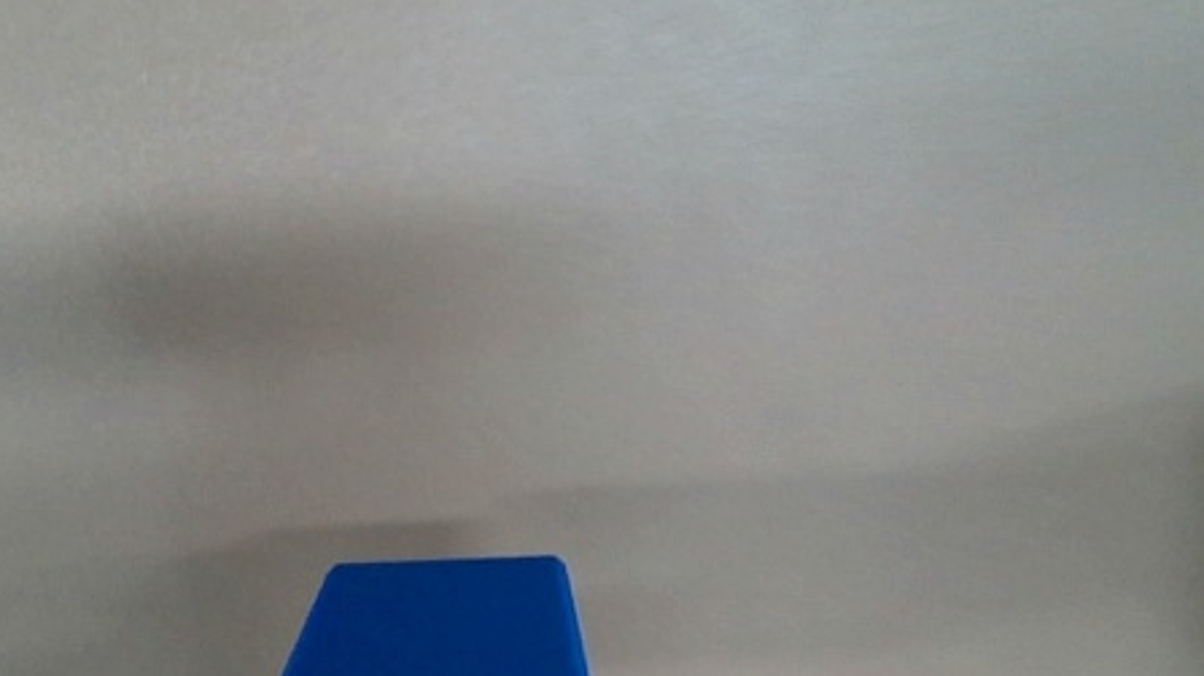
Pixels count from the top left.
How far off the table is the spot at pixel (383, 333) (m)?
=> 0.000 m
